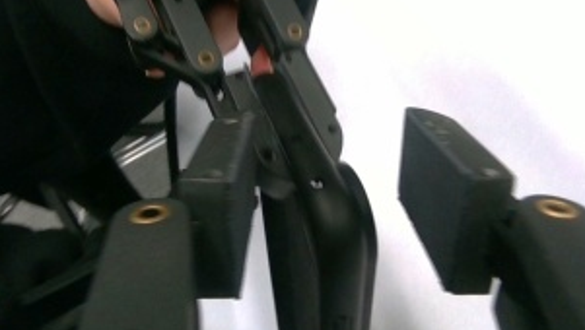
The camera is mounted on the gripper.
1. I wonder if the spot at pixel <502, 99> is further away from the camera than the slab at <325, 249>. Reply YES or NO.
YES.
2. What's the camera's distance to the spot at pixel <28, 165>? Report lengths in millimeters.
328 mm.
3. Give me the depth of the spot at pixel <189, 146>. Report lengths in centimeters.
37.8 cm.
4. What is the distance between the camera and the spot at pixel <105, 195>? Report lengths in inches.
18.7 in.
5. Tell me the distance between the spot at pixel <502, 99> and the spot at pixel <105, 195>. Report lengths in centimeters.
40.9 cm.
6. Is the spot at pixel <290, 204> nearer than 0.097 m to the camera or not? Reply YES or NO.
NO.
